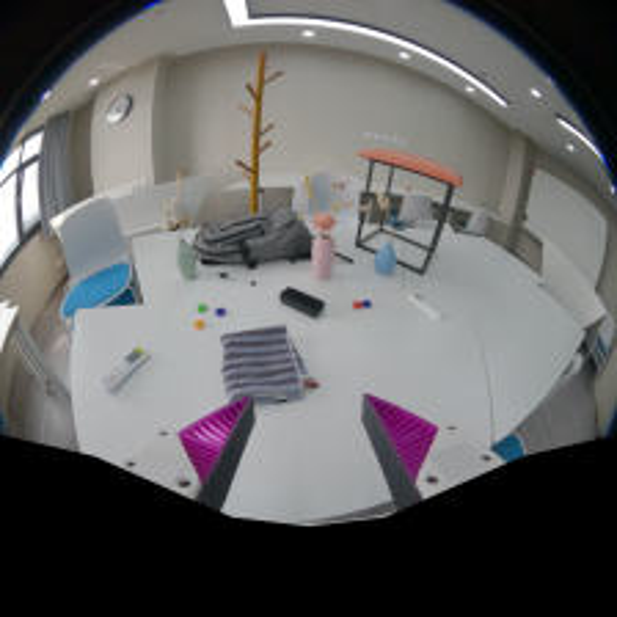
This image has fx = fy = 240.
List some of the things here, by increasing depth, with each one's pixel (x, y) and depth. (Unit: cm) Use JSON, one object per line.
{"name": "white remote control", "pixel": [119, 373], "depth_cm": 43.1}
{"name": "striped cloth", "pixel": [265, 364], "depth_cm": 51.9}
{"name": "black case", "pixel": [290, 296], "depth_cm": 70.5}
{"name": "green vase", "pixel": [185, 260], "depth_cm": 72.9}
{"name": "white remote control", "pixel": [420, 301], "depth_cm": 76.9}
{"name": "pink vase", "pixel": [323, 252], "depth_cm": 77.2}
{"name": "gray backpack", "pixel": [249, 241], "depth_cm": 82.9}
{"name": "blue vase", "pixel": [387, 257], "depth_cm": 86.1}
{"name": "blue white chair", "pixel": [414, 207], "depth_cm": 235.1}
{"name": "blue white chair", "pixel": [475, 224], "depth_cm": 262.2}

